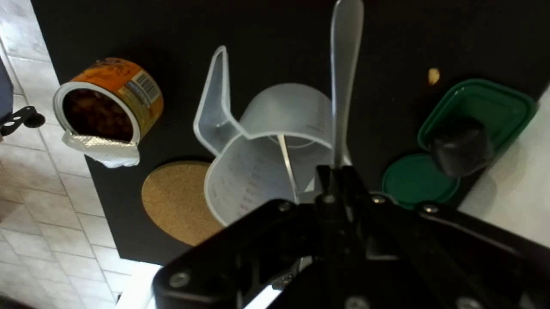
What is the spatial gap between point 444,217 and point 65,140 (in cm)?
34.4

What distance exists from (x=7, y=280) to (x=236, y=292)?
3.436 m

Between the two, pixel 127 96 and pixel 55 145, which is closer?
pixel 127 96

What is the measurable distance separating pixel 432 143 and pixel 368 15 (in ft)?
0.466

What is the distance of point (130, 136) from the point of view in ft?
1.094

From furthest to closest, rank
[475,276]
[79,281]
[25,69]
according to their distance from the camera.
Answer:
[79,281] > [25,69] > [475,276]

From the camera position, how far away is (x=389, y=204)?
0.127m

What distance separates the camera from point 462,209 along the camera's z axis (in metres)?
0.382

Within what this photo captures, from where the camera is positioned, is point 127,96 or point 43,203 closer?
point 127,96

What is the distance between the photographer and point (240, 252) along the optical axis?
0.316ft

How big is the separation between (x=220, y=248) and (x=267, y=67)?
0.816 ft

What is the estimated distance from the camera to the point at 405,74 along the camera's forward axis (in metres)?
0.304

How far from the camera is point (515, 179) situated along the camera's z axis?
1.039 feet

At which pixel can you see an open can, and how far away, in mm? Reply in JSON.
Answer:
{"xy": [142, 87], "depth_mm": 317}

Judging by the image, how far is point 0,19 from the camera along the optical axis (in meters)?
1.100

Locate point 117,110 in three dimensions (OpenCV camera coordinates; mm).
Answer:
(-166, -47, 330)

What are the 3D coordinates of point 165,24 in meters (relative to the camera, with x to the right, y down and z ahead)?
(-0.106, -0.126, 0.302)

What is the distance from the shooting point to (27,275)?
2.463 metres
